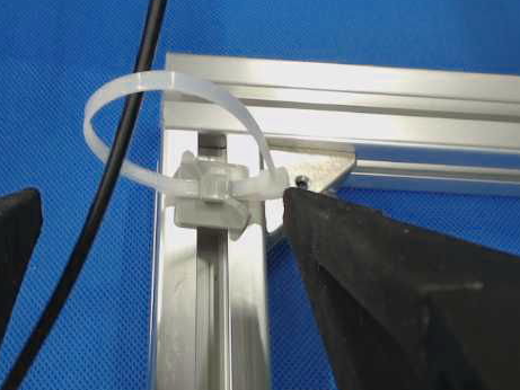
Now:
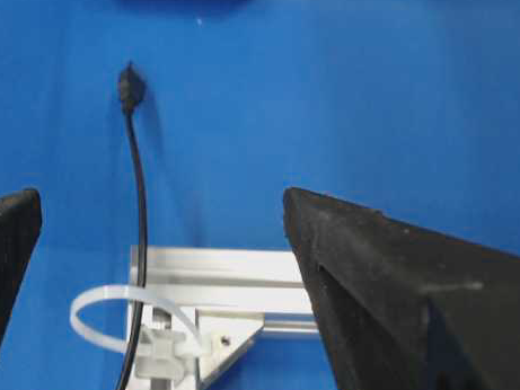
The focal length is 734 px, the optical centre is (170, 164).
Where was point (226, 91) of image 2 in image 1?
out of view
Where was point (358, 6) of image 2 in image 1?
out of view
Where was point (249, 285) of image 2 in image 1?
[337, 110]
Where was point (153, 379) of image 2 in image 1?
[202, 228]
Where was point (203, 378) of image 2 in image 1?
[271, 231]
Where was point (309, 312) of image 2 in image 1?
[423, 148]
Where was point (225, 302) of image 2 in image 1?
[302, 131]
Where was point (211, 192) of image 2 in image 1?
[274, 2]
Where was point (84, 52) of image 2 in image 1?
out of view
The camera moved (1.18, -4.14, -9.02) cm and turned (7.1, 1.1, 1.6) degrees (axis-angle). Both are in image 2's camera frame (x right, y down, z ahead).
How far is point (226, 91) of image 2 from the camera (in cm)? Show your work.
Match in image 1: out of view, so can't triangulate
Depth: about 41.6 cm
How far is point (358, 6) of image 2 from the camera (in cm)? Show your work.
Match in image 1: out of view, so can't triangulate
Depth: about 47.1 cm
